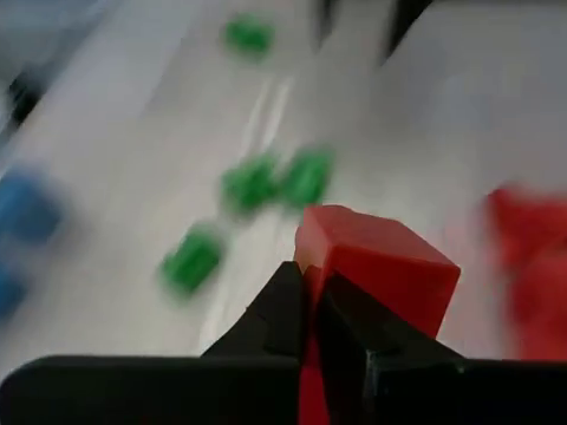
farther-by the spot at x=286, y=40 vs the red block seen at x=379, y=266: 17 inches
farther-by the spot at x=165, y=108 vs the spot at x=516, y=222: 5 inches
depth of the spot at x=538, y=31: 20 inches
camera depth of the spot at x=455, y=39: 20 inches
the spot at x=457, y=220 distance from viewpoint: 15 inches
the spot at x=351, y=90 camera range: 19 inches
